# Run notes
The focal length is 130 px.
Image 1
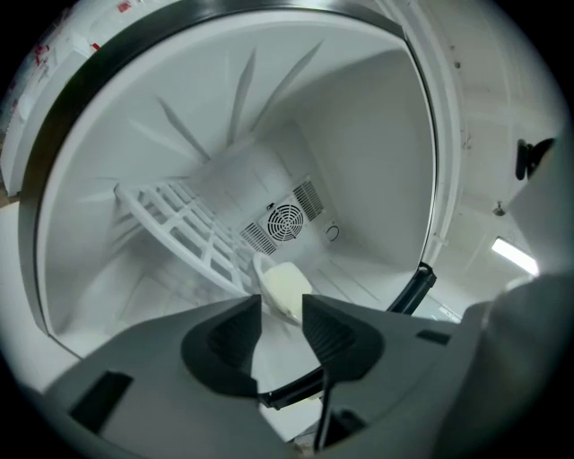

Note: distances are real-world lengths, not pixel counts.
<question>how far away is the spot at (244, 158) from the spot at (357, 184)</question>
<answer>20.1 cm</answer>
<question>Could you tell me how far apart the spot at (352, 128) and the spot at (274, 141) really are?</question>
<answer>13.0 cm</answer>
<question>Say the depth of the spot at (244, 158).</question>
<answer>20.8 cm</answer>
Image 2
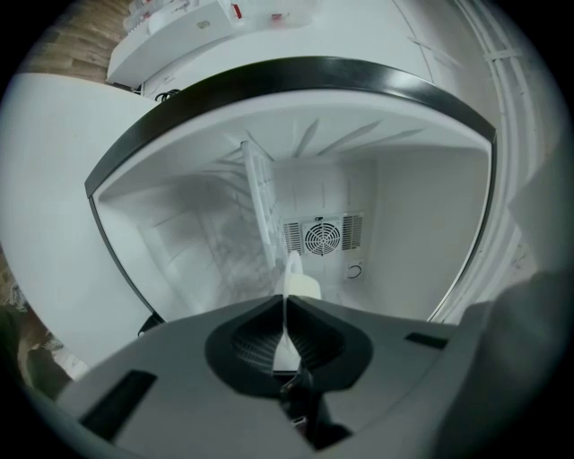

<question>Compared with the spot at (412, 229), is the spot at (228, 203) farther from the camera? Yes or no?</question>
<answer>yes</answer>
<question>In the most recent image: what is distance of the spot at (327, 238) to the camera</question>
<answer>29.1 cm</answer>
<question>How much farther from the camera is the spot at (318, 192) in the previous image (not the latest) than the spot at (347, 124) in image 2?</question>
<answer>22.5 cm</answer>
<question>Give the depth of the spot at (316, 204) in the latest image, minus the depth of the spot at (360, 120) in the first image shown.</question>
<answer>14.5 cm</answer>
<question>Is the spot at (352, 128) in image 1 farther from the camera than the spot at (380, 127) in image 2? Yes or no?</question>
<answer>yes</answer>
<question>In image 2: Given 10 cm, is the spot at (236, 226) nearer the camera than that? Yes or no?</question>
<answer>no</answer>
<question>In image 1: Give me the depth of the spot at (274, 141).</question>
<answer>21.6 cm</answer>
